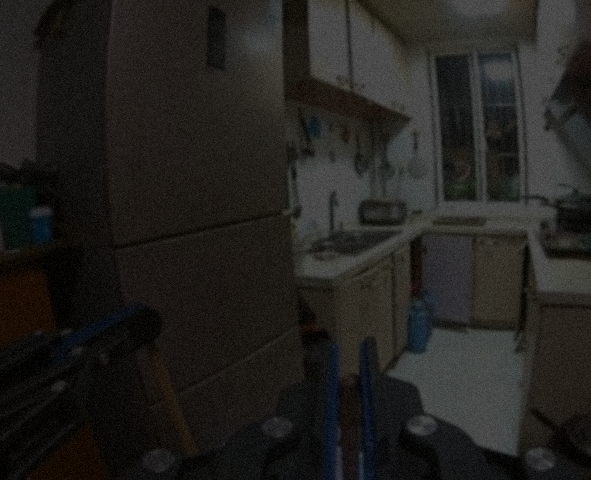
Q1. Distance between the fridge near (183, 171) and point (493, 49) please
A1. approx 294 centimeters

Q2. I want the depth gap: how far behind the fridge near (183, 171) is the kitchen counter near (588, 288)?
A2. Roughly 24 centimeters.

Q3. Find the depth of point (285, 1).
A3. It's 165 centimeters away.

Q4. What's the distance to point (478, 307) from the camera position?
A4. About 260 centimeters from the camera.

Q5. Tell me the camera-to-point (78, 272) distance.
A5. 86 centimeters.

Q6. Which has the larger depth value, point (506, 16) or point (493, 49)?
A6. It would be point (493, 49).

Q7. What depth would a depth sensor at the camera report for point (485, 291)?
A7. About 254 centimeters from the camera.

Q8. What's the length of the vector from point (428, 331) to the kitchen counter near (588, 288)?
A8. I get 153 centimeters.

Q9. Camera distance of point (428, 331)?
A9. Estimated at 251 centimeters.

